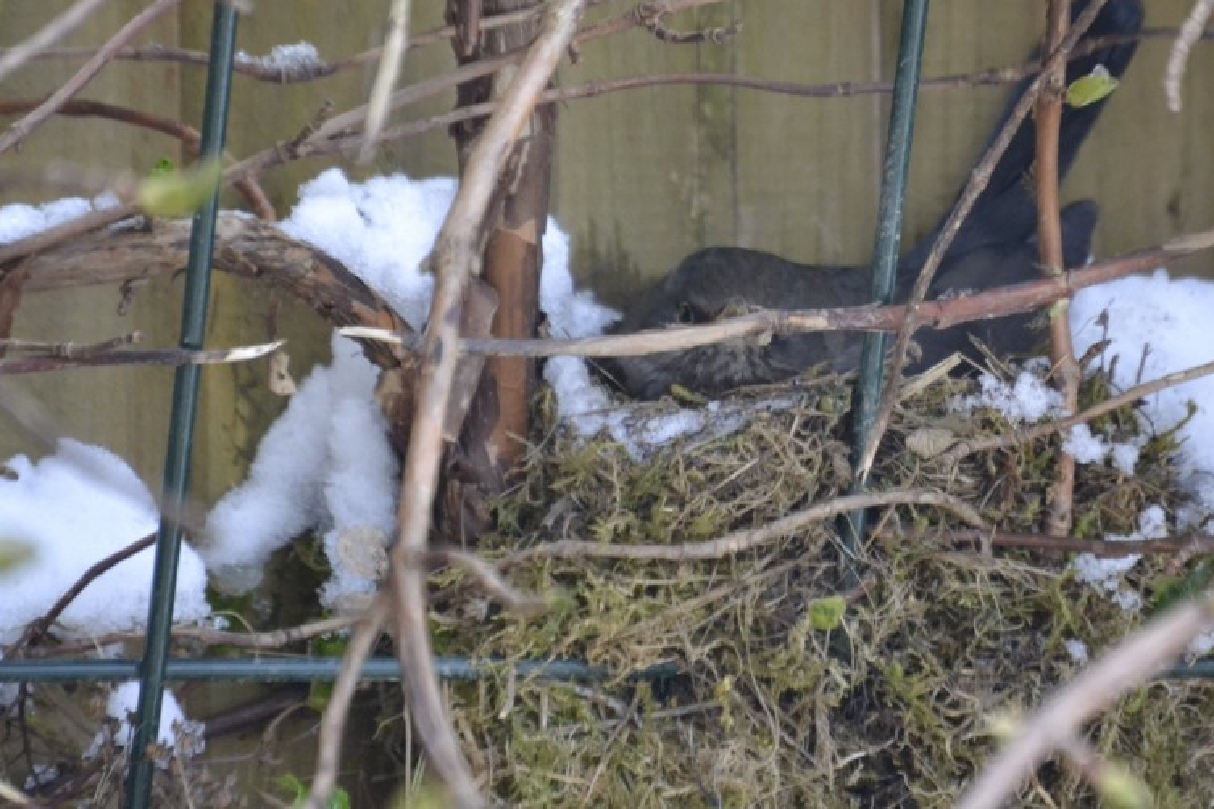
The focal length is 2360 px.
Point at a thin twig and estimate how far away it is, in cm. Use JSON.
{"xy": [1051, 170], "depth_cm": 74.1}
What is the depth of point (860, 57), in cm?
84.5
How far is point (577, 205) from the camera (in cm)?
81.4
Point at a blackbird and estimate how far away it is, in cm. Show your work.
Position in the image: (961, 265)
Edges: (629, 394), (1134, 47)
Apparent size = √((1134 − 629)² + (394 − 47)²) = 613 px
True size ≈ 22.2 cm
Depth = focal length × true size ÷ apparent size = 2360 × 22.2 ÷ 613 = 85.5 cm
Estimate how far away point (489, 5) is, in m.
0.701
